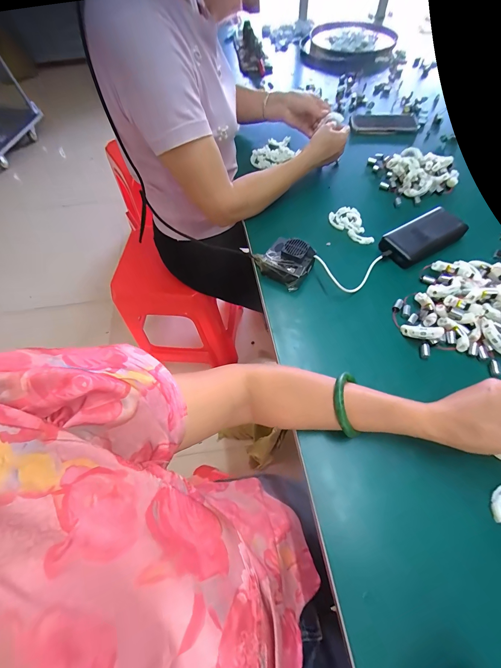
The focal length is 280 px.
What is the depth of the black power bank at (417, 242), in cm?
51.7
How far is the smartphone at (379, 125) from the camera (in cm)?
72.8
